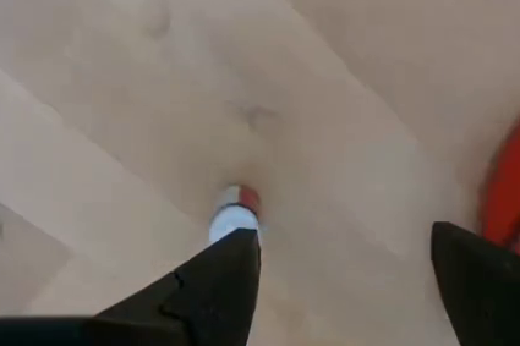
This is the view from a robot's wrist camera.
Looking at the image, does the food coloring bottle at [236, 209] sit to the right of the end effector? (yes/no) No.
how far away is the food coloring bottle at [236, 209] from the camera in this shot Estimated at 6.1 inches.
